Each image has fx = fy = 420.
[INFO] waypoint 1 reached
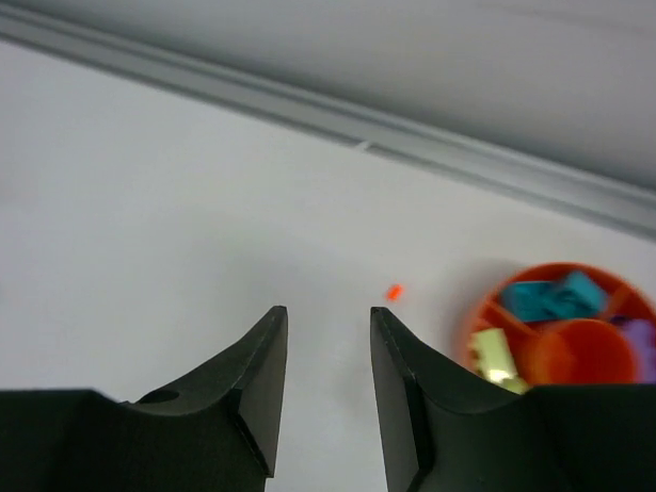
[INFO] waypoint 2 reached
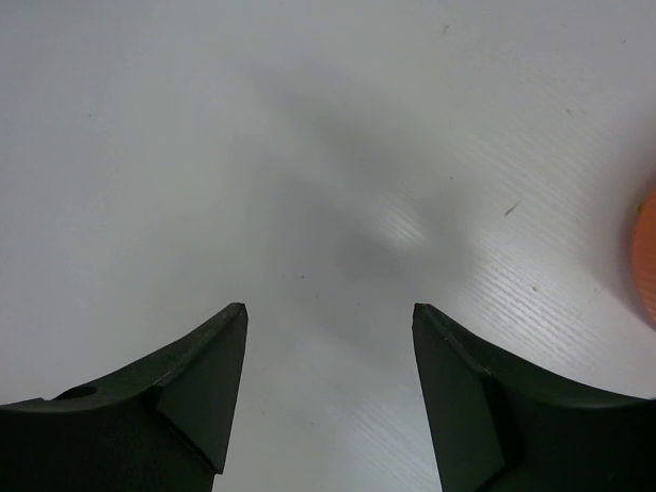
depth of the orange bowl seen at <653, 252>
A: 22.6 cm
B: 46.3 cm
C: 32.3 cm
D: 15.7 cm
A

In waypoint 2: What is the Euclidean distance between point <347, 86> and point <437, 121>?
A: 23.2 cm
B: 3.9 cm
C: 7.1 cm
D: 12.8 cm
C

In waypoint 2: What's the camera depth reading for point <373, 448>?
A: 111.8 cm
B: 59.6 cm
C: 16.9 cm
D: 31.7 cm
D

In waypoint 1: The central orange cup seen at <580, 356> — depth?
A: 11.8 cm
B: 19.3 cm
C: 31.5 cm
C

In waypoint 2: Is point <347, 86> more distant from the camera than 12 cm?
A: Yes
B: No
A

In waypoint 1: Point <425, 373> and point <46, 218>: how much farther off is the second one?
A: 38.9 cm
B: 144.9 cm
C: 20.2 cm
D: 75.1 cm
A

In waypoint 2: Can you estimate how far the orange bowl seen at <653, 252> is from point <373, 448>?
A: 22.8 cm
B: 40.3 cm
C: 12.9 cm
A

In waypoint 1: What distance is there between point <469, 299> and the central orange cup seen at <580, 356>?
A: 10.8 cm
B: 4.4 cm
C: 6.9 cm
A

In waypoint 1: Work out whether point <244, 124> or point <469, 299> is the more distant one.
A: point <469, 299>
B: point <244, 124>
B

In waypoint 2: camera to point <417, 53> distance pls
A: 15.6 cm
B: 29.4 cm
B

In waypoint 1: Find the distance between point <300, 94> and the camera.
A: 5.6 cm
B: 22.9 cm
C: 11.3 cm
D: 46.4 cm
D

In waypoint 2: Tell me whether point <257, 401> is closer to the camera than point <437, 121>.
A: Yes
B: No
B

